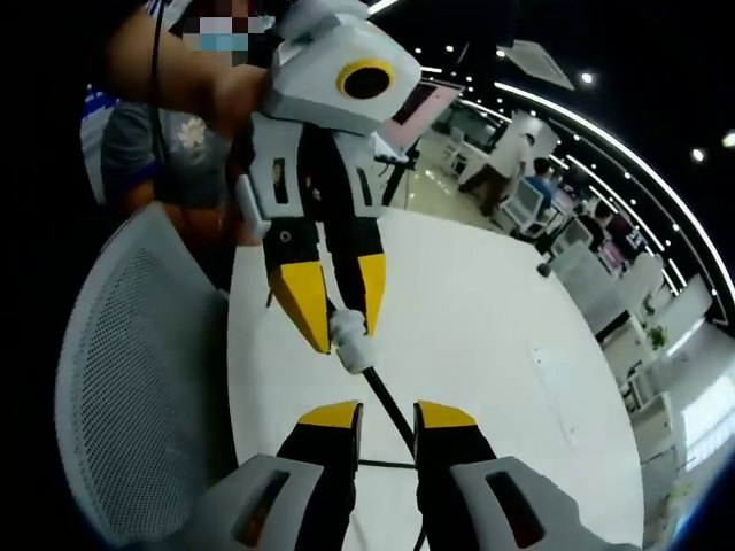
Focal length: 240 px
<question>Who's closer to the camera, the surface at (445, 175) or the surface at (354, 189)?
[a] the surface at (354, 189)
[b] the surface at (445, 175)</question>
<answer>a</answer>
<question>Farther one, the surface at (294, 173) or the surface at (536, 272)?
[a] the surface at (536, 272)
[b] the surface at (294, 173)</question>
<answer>a</answer>
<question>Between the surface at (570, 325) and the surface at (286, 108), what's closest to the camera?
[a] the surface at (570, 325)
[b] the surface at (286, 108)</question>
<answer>b</answer>
